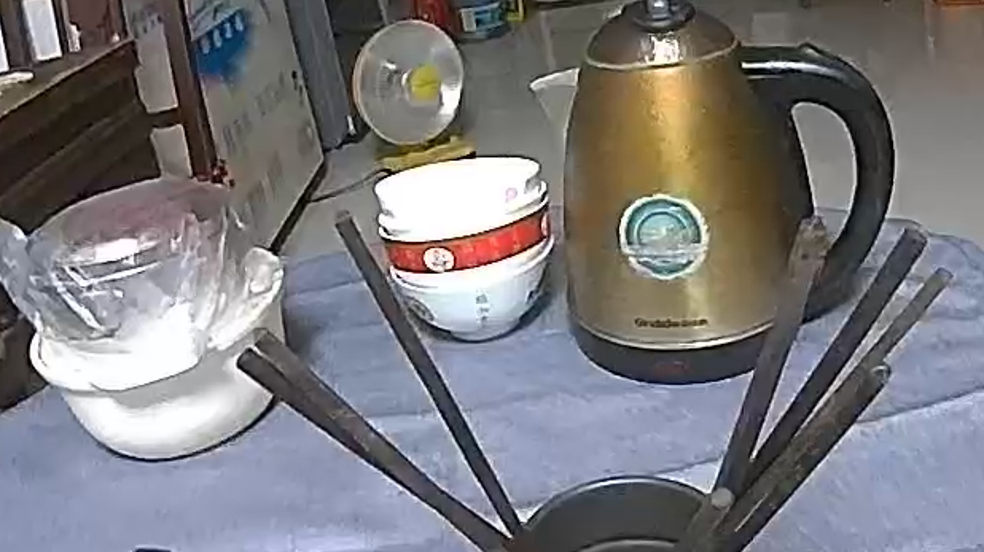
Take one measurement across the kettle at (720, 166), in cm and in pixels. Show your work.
Physical size ≈ 21.9 cm
Opposite edges: (630, 375), (772, 48)
Size in pixels = sqrt((772 - 630)^2 + (375 - 48)^2) = 357 px
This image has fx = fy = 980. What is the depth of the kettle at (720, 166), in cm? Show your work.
Depth = focal length * physical size / size in pixels = 980 * 21.9 / 357 = 60.1 cm
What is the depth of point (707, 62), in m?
0.54
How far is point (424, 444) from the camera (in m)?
0.59
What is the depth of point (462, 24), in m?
4.25
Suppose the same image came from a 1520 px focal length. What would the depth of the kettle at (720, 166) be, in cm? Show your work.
Depth = focal length * physical size / size in pixels = 1520 * 21.9 / 357 = 93.2 cm
